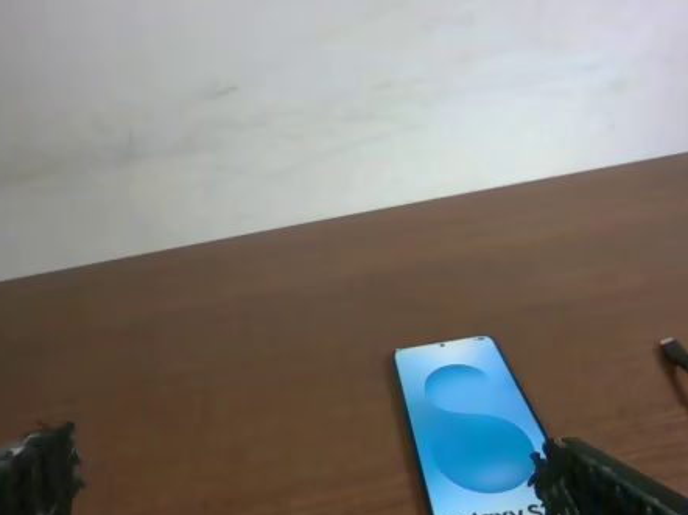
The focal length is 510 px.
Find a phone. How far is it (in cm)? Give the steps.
Position in the image: (473, 420)
Edges: (419, 460), (542, 432)
Apparent size = sqrt((542 - 419)**2 + (460 - 432)**2) = 126 px
Physical size ~ 7.4 cm
Distance = focal length * physical size / apparent size = 510 * 7.4 / 126 = 30.0 cm
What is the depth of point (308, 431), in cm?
33.2
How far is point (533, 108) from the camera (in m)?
0.584
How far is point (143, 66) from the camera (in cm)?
53.1
